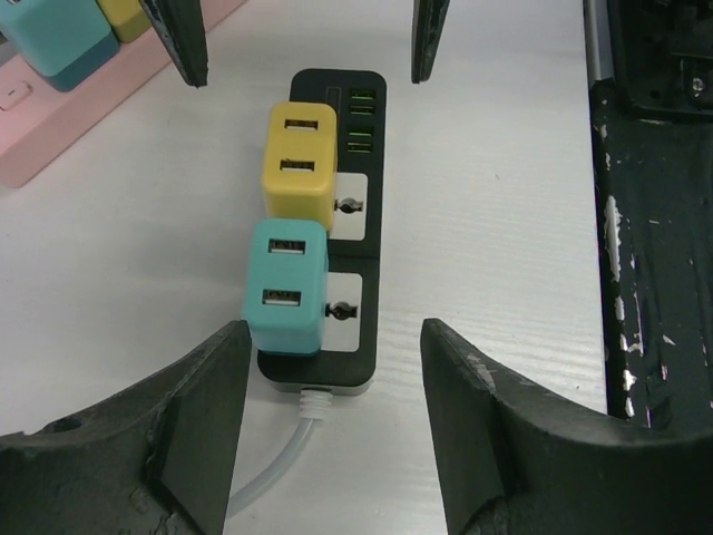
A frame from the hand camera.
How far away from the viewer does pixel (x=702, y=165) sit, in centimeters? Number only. 26.3
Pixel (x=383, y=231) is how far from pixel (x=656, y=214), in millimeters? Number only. 143
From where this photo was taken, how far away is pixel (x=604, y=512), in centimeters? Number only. 5.3
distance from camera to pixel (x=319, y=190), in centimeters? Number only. 17.1
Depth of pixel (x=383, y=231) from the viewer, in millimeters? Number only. 248
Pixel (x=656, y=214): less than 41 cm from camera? Yes.
